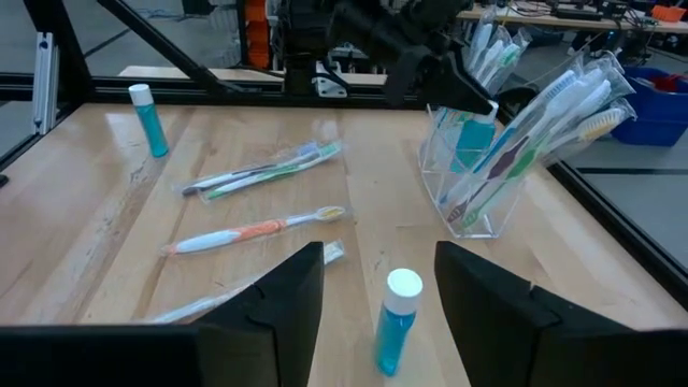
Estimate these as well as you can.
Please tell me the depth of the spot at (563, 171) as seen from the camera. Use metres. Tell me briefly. 0.478 m or so.
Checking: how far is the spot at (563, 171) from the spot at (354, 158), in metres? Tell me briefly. It comes to 0.292 m.
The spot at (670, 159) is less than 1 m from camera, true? no
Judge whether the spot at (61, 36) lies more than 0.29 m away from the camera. yes
